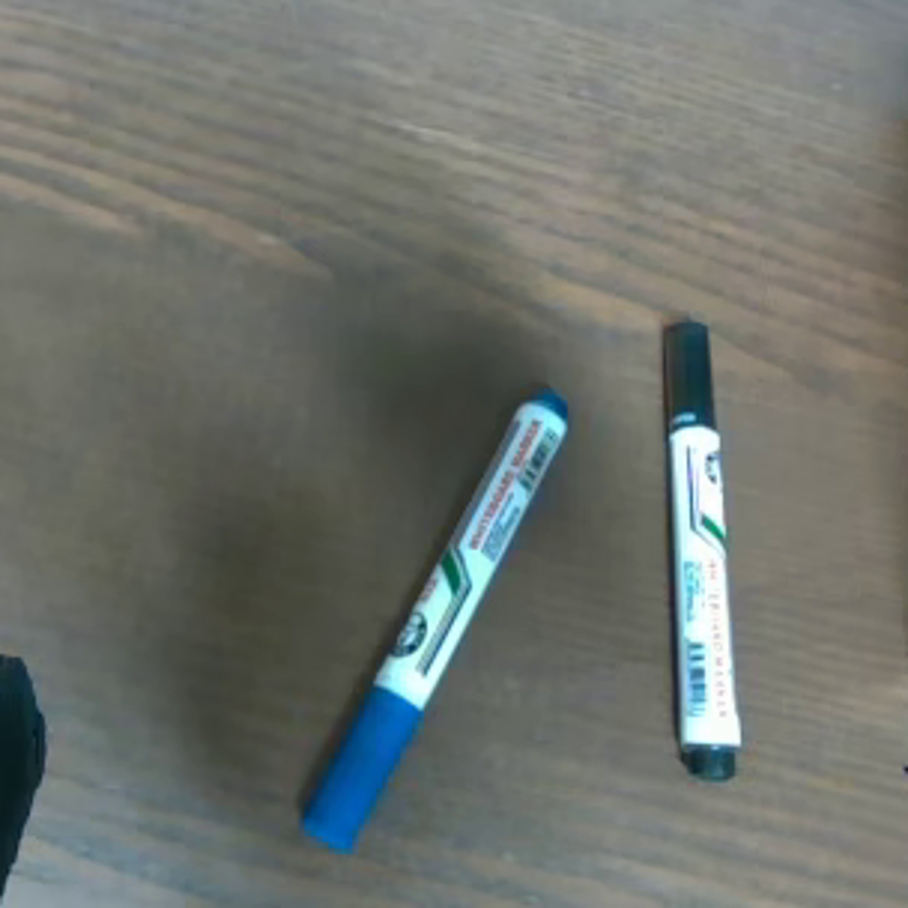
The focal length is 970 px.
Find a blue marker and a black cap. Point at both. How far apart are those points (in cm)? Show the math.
Blue marker: pixel (383, 730), depth ≈ 24.8 cm
Black cap: pixel (688, 339), depth ≈ 32.0 cm
Offset in the image plane ≈ 13.9 cm
Depth offset = 32.0 - 24.8 = 7.2 cm
Total distance = √(offset in the image plane² + depth offset²) = √(13.9² + 7.2²) = 15.7 cm
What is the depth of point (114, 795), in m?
0.24
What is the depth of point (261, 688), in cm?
25.9
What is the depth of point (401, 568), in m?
0.28
